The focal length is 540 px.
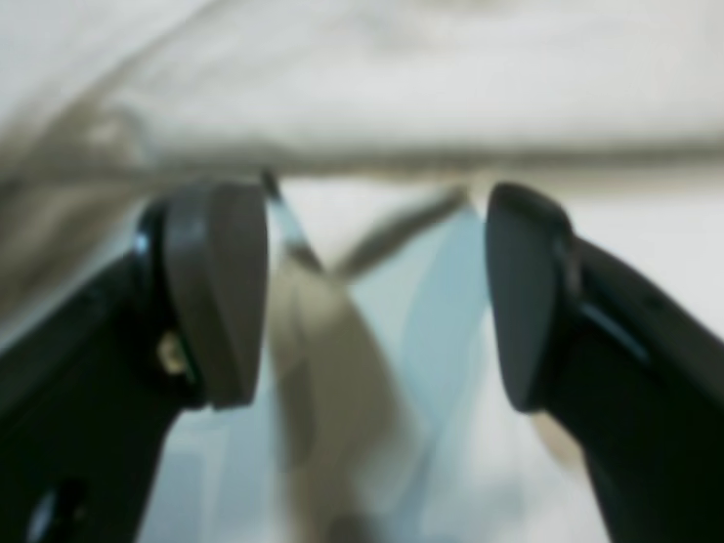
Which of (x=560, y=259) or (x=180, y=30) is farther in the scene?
(x=180, y=30)

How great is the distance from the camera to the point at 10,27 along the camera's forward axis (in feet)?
0.38

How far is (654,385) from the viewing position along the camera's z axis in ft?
0.21

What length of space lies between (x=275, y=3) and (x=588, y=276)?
8.0 cm

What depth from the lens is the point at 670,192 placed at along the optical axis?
0.340 ft

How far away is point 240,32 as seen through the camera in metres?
0.11

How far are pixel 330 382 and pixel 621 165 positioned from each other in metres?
0.07

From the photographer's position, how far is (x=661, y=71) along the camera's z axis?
0.327ft

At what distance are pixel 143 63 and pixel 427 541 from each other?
0.382 feet

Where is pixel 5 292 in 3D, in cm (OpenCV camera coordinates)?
(-8.9, 0.5, 13.5)

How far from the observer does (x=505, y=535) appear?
0.11 metres

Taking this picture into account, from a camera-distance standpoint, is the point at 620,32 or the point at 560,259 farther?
the point at 620,32

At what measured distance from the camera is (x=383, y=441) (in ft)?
0.38

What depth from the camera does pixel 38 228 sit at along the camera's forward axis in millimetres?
129

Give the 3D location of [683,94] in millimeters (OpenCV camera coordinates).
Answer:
(61, -34, 100)

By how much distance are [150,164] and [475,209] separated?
72 mm

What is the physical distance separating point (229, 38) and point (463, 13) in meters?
0.05

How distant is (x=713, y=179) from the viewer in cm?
10.2

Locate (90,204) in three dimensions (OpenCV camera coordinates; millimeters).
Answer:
(-64, -16, 127)

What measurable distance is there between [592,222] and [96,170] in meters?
0.11
